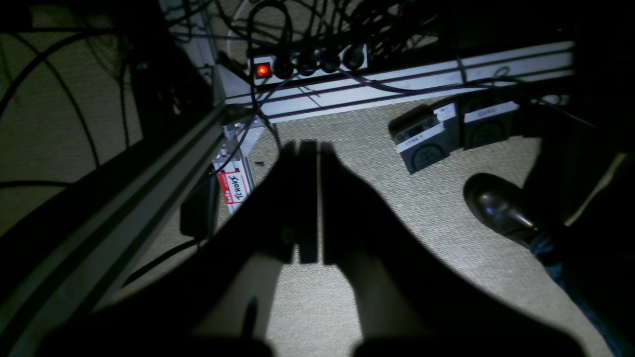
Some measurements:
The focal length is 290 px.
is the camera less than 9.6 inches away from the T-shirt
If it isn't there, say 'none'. none
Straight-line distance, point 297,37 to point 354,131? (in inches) 8.9 inches or so.
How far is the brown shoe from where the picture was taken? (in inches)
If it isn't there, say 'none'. About 26.2 inches from the camera.
